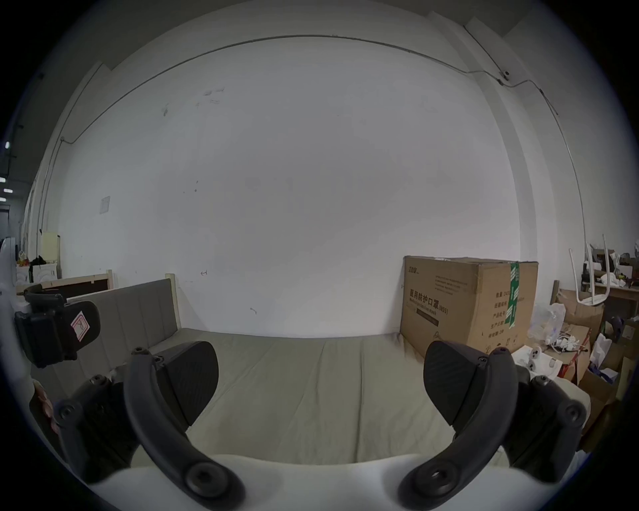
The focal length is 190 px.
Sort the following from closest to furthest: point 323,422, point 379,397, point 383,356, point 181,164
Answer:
point 323,422, point 379,397, point 383,356, point 181,164

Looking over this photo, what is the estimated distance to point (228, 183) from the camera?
1.043m

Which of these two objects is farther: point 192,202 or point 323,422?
point 192,202

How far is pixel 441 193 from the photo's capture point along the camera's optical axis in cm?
107.6

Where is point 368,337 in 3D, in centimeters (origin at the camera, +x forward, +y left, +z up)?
(106.5, -30.3, -49.8)

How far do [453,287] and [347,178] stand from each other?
81.9 cm

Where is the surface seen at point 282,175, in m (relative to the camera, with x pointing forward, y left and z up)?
(1.053, 0.224, 0.482)

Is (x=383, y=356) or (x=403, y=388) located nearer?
(x=403, y=388)

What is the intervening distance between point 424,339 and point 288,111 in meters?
1.603

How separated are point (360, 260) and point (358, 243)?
0.339 ft

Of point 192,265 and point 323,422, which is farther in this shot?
point 192,265

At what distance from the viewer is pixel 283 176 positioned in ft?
3.458

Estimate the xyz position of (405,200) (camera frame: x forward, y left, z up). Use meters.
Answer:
(1.076, -0.543, 0.351)

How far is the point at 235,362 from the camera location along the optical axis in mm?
748

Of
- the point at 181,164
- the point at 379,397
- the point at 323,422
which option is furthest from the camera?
the point at 181,164

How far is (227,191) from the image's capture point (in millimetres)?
1045

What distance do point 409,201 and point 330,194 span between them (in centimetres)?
50.4

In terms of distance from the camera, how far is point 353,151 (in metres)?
1.057

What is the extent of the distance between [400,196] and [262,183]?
0.849 meters

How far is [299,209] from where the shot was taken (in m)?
1.064

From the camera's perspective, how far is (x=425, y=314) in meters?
0.818

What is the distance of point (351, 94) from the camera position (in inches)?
40.87

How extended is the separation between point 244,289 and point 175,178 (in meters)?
0.950
